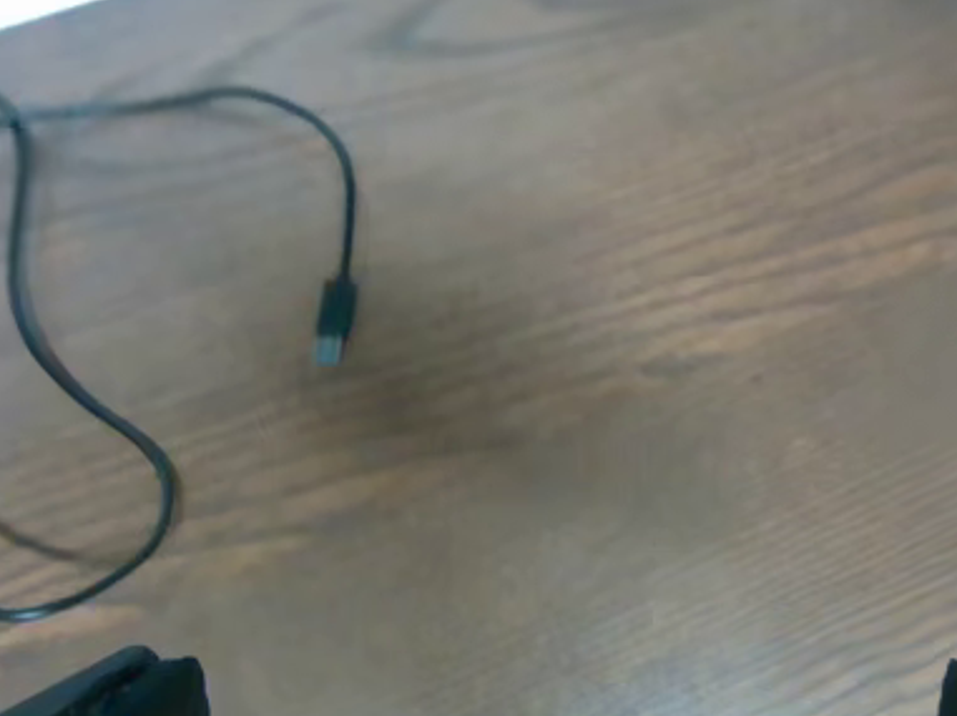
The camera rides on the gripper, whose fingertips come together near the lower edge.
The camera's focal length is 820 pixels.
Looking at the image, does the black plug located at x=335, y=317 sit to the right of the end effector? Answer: no
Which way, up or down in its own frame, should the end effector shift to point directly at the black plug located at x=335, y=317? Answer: Move the gripper down.
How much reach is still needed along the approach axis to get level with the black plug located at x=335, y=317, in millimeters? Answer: 296 millimeters ahead.
